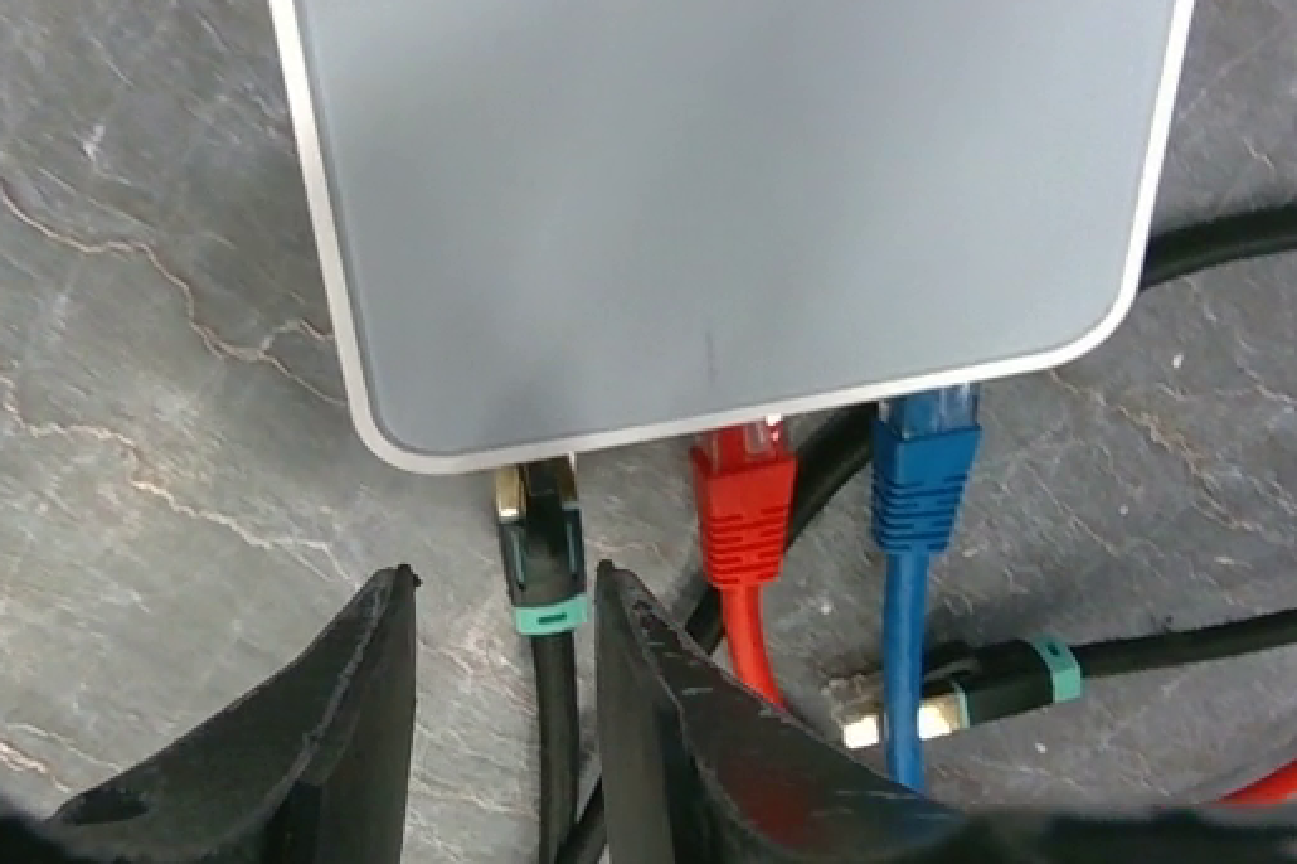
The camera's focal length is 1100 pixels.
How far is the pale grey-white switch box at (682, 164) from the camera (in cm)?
13.3
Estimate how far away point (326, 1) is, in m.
0.111
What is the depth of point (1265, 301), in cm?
17.6
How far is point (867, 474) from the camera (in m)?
0.180
